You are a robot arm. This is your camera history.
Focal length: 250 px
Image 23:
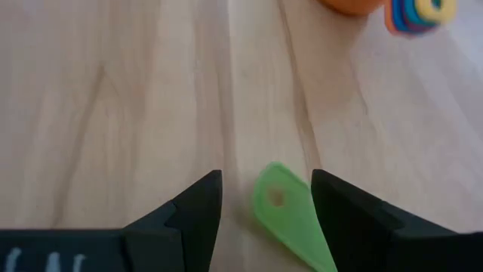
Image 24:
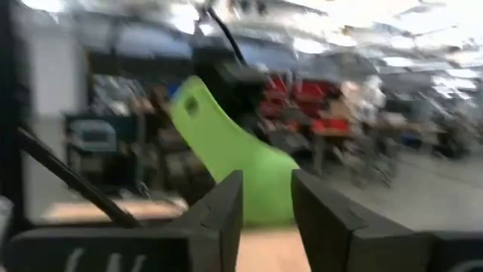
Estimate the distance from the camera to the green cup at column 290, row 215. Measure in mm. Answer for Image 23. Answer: Its depth is about 115 mm.
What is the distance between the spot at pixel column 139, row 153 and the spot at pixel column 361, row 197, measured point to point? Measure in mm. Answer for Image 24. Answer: The distance is about 2666 mm.
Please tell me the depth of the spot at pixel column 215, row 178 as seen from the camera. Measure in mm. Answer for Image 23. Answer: Close to 95 mm.
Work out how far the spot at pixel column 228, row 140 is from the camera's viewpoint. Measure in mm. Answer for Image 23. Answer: Looks like 126 mm.
